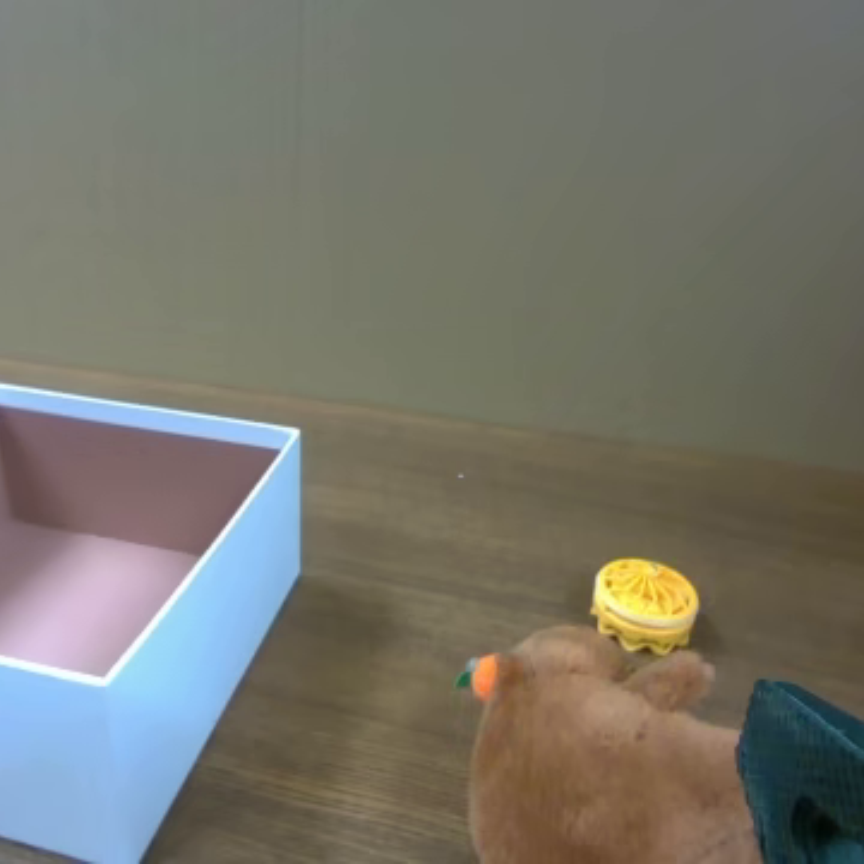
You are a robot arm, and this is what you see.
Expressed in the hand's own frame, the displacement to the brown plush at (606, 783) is 2.8 inches right, 4.7 inches down and 3.7 inches forward.
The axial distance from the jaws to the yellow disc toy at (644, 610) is 9.6 inches.
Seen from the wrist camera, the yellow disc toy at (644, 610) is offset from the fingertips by 5.4 inches right.
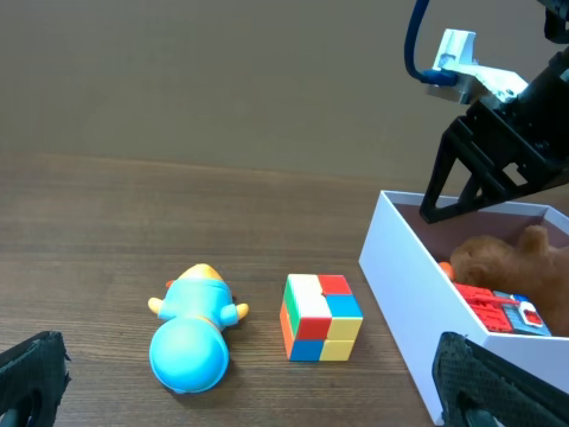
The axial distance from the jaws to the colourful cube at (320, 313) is 5.9 inches.
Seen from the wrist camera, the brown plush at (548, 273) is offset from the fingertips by 9.8 inches right.
